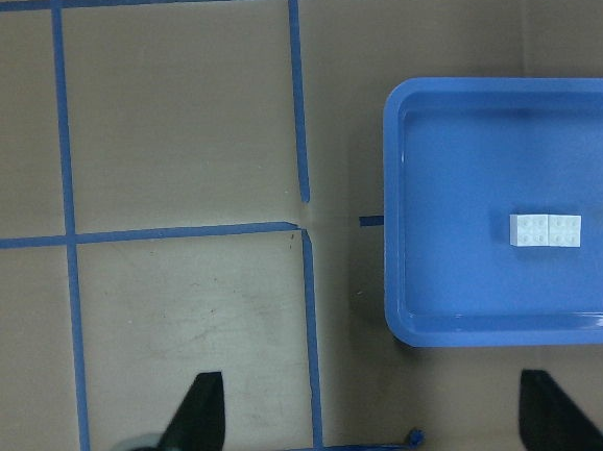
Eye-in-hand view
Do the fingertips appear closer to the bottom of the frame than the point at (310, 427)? No
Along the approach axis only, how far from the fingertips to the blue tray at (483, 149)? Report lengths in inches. Around 14.1 in
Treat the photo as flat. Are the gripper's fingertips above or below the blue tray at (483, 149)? Below
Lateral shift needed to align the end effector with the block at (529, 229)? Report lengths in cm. Right 18.0 cm
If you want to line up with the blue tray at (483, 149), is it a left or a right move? Right
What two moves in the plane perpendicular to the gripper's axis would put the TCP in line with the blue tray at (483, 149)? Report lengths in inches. Right 5.5 in, up 2.9 in
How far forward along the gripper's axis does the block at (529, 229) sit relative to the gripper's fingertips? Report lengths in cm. Around 33.3 cm
